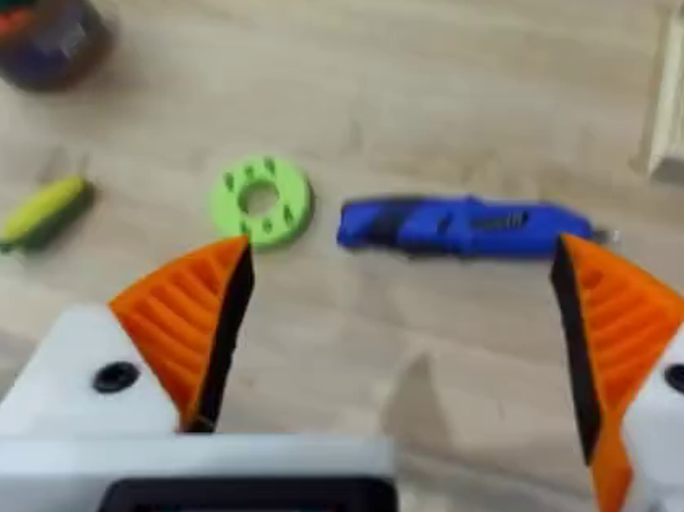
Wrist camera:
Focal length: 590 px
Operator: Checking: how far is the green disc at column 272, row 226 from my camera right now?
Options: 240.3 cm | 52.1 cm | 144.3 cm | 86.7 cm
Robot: 52.1 cm
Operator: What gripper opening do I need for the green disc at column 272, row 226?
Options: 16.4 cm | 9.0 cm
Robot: 9.0 cm
